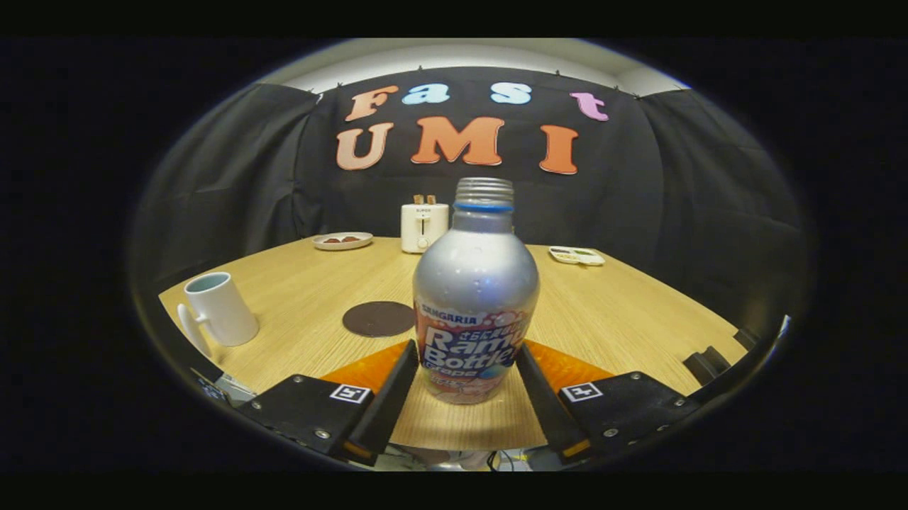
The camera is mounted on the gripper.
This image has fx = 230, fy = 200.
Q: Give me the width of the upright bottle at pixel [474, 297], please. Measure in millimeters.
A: Approximately 62 mm.
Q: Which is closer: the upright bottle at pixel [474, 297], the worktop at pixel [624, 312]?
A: The upright bottle.
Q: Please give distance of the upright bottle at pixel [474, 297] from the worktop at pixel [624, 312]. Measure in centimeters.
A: Approximately 33.2 cm.
